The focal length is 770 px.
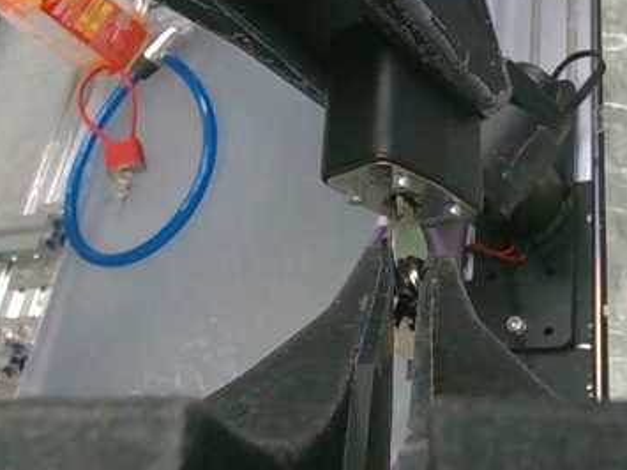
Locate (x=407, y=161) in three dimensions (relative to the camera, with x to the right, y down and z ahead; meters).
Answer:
(0.016, -0.012, 0.129)

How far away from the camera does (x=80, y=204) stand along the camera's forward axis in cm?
78.5

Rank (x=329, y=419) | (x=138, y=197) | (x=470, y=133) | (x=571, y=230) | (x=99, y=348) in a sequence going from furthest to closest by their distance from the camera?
1. (x=138, y=197)
2. (x=99, y=348)
3. (x=571, y=230)
4. (x=470, y=133)
5. (x=329, y=419)

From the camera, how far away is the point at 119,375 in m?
0.667

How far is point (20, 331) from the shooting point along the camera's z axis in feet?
2.498

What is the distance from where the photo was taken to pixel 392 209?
138 mm

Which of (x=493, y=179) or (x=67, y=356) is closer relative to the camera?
(x=493, y=179)

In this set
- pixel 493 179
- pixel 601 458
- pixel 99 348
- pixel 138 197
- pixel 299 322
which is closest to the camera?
pixel 601 458

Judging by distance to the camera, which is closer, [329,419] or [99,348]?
[329,419]

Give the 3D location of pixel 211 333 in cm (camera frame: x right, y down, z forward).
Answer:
(-7.7, 7.5, 63.0)

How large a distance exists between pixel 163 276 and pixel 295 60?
21.91 inches

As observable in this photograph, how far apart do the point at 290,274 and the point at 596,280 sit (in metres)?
0.239

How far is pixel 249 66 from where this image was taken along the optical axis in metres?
0.739

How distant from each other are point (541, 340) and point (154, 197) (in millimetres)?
397

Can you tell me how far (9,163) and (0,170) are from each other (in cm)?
3.3

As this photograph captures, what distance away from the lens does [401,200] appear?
0.136 m

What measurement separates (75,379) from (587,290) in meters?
0.439

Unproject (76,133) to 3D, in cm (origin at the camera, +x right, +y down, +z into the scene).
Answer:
(-24.2, -10.8, 84.2)

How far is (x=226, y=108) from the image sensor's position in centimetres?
73.2

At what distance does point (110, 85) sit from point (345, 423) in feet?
2.663

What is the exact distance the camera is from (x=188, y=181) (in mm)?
713

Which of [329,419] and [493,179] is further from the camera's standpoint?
[493,179]

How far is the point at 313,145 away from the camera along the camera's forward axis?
2.139 feet
